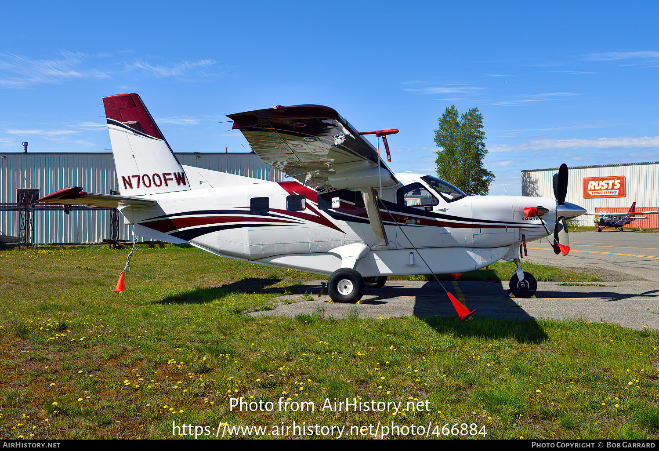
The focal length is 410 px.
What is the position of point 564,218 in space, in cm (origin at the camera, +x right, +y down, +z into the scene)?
(569, -16, 993)

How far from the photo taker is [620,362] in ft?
16.5

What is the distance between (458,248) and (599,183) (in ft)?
175

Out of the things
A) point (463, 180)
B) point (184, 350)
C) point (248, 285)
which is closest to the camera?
point (184, 350)

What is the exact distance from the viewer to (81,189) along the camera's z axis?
8.09 meters

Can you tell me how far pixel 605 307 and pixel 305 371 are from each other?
7069 millimetres

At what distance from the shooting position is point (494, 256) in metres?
9.83

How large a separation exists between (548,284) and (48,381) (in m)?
12.4

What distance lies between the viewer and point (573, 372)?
188 inches

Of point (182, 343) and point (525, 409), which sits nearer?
point (525, 409)

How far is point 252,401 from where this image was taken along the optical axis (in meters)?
4.25

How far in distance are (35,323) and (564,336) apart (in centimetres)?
883

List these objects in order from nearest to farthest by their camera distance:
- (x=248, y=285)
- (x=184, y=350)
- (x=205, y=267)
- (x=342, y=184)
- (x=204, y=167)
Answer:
1. (x=184, y=350)
2. (x=342, y=184)
3. (x=248, y=285)
4. (x=205, y=267)
5. (x=204, y=167)

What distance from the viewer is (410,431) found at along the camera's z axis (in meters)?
3.67

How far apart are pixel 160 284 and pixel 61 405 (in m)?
8.22

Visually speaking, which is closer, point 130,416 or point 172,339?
point 130,416

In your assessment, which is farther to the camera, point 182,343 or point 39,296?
point 39,296

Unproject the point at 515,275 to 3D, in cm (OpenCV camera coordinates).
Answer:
(457, 124, 1009)

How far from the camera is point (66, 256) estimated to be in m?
20.9

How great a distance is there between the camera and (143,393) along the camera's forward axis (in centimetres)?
451

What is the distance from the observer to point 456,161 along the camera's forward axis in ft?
180

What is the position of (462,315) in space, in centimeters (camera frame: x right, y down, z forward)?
(228, 155, 702)

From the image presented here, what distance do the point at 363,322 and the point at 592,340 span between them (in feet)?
11.3
